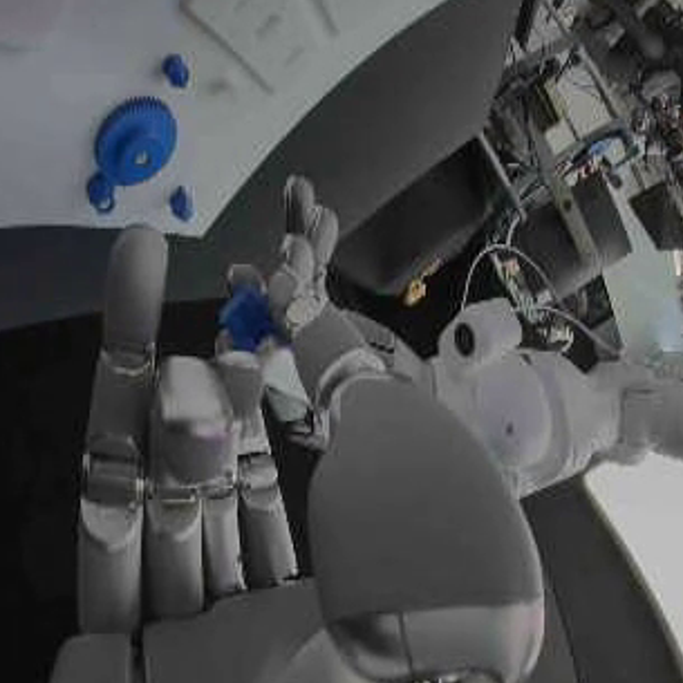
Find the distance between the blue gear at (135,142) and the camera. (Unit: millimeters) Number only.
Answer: 158
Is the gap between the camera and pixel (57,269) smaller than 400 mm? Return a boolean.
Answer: true
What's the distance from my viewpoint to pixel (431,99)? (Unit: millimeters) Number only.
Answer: 395
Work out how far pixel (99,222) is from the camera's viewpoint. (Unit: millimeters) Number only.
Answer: 201
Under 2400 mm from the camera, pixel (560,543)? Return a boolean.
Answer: true
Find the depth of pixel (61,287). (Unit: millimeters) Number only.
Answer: 217
